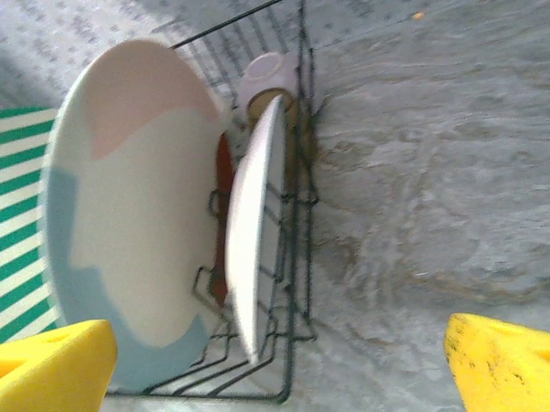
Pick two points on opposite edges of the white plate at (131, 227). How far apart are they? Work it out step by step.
Real size ≈ 21.6 cm
Opposite edges: (121, 387), (141, 40)
Apparent size = √((141 - 121)² + (387 - 40)²) = 348 px
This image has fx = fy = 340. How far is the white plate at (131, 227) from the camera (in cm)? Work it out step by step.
Distance = focal length × real size / apparent size = 340 × 21.6 / 348 = 21.1 cm
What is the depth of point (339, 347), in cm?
28.7
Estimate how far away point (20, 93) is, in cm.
75.5
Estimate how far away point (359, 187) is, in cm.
36.4
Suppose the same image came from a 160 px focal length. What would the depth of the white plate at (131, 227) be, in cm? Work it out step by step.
Distance = focal length × real size / apparent size = 160 × 21.6 / 348 = 9.9 cm
